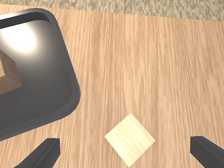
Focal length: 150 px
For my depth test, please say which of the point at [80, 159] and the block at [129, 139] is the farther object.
The point at [80, 159] is further away.
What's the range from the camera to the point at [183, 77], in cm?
It's 21 centimetres away.
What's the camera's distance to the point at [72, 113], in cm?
Somewhere near 19 centimetres.
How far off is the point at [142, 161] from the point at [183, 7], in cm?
I get 137 centimetres.
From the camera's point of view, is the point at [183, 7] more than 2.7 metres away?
No
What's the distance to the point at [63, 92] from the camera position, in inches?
It's 7 inches away.
